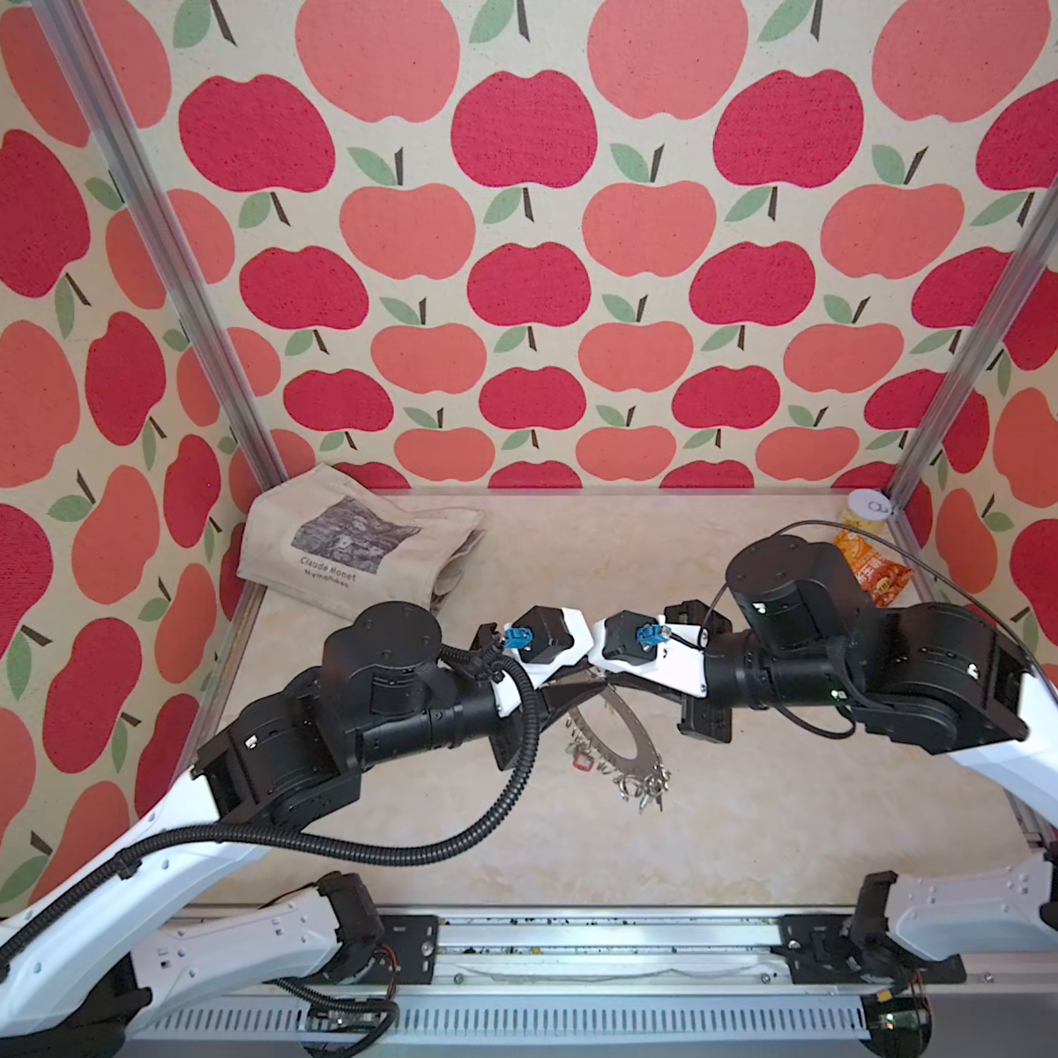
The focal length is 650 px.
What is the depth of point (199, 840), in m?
0.392
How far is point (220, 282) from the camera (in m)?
0.969
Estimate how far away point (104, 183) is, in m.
0.815
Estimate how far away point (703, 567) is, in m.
1.128
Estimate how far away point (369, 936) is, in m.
0.662
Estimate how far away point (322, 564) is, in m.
1.035
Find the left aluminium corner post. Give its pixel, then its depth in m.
(152, 206), 0.860 m
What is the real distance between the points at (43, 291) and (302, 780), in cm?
65.2
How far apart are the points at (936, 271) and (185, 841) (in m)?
1.131
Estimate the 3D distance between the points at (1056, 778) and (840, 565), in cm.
17.6
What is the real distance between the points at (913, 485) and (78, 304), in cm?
133.4
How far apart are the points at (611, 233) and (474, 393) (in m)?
0.345
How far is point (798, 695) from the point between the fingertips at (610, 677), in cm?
17.2
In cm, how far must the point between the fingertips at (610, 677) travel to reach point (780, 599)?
21.1
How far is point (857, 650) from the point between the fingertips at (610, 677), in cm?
22.3
